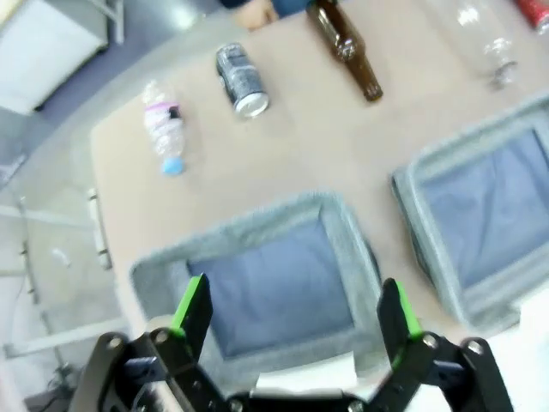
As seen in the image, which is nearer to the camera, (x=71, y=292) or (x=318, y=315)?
(x=318, y=315)

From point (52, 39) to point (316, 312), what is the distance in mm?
2010

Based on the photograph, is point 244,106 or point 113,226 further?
point 113,226

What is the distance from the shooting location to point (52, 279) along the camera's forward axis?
153.4 cm

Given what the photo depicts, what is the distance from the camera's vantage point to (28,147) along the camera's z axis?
1823mm

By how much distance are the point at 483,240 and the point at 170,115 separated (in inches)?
19.21

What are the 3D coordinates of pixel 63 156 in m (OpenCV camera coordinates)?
(-1.362, -0.347, 1.661)

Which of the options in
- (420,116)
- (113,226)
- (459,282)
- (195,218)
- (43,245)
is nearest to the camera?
(459,282)

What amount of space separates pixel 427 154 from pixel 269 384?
326 mm

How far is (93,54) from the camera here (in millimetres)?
1615

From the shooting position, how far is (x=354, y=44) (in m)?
0.38

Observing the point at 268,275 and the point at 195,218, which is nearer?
the point at 268,275

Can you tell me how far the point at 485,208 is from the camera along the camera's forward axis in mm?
350

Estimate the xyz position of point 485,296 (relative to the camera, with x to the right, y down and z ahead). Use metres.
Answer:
(0.276, 0.113, 0.333)

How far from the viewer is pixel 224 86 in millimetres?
433

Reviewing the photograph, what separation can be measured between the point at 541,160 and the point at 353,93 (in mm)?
303

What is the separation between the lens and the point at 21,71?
136.3 cm

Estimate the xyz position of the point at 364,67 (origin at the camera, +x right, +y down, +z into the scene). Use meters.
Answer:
(0.122, -0.195, 0.382)

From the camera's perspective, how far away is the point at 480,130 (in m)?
0.29

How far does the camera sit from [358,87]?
1.361ft

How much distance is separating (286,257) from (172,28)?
165.5 centimetres

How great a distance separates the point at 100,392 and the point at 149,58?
1.84 m

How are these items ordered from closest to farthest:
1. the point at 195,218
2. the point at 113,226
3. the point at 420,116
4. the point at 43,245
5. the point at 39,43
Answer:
the point at 420,116, the point at 195,218, the point at 113,226, the point at 39,43, the point at 43,245
